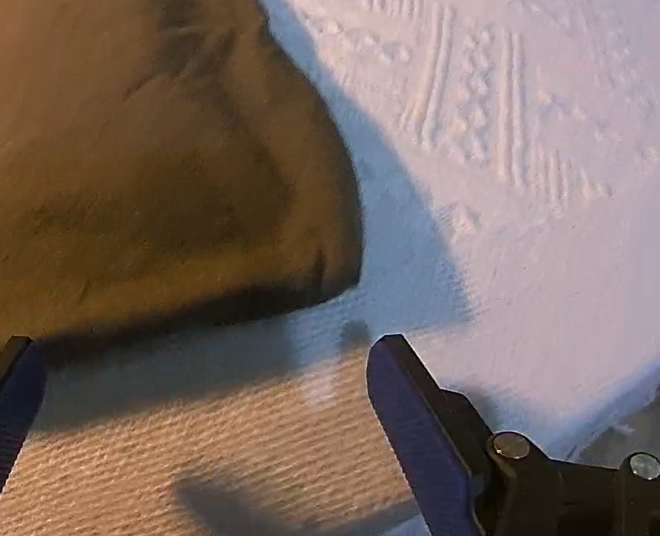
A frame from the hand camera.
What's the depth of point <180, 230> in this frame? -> ~5.7 in
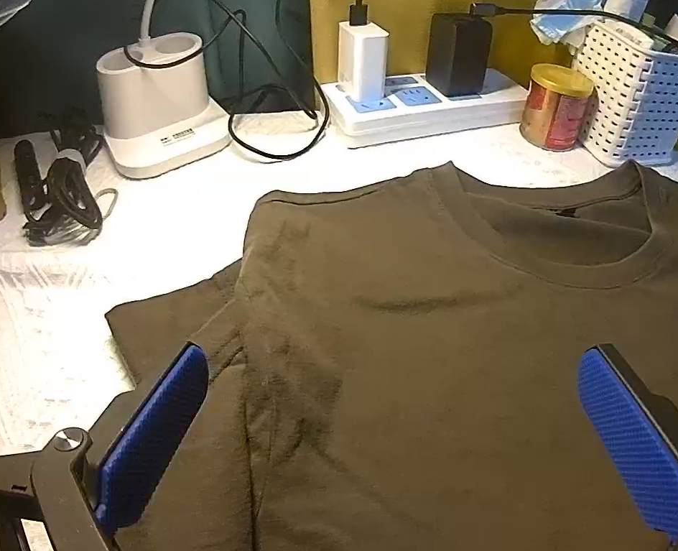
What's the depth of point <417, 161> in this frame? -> ~12.7 in
